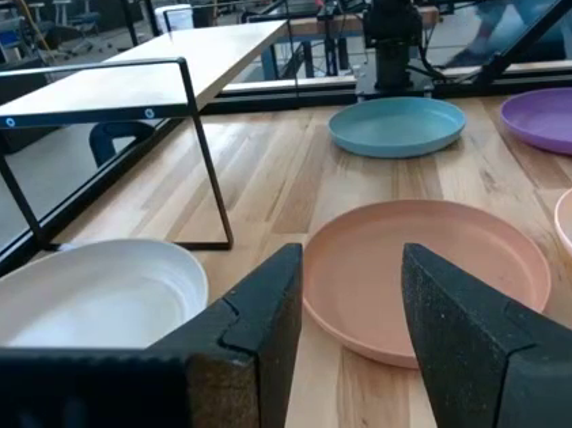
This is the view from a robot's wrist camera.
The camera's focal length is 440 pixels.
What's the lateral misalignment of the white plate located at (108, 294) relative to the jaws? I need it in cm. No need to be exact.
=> 19 cm left
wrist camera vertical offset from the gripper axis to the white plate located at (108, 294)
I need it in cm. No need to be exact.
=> 16 cm down
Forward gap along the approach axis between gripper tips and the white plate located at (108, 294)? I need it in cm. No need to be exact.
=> 22 cm
